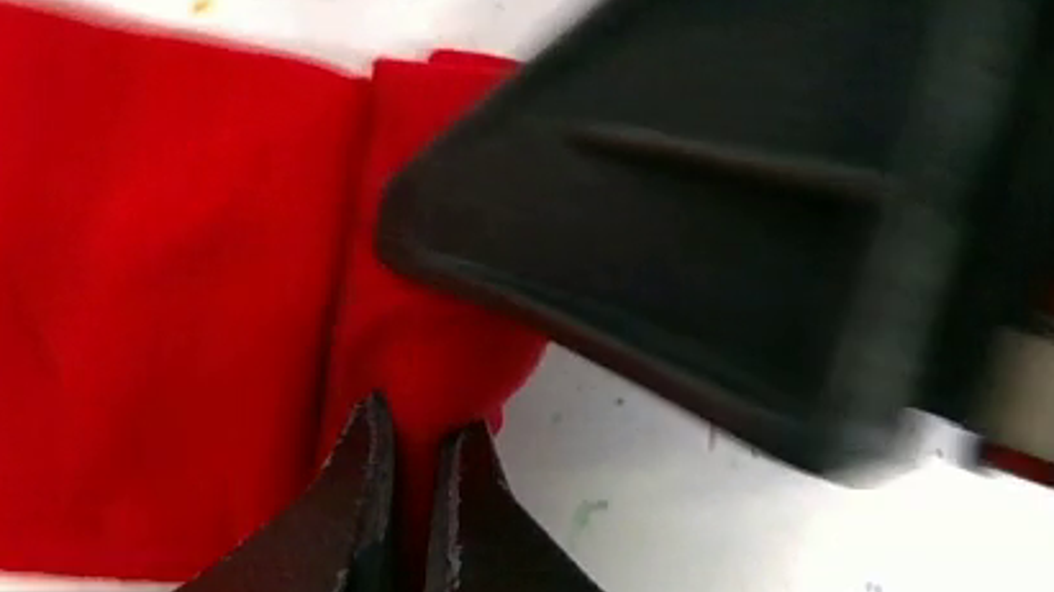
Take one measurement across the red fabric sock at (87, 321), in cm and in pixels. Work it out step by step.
Physical size ~ 8.0 cm
Opposite edges: (76, 573), (102, 25)
Apparent size = sqrt((102 - 76)**2 + (573 - 25)**2) = 549 px
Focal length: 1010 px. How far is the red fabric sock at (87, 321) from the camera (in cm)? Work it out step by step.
Distance from the camera = focal length * physical size / apparent size = 1010 * 8.0 / 549 = 14.7 cm
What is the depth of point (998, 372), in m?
0.083
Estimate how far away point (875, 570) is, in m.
0.205
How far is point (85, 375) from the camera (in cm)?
14.3
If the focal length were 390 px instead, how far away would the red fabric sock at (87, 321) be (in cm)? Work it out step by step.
Distance from the camera = focal length * physical size / apparent size = 390 * 8.0 / 549 = 5.7 cm
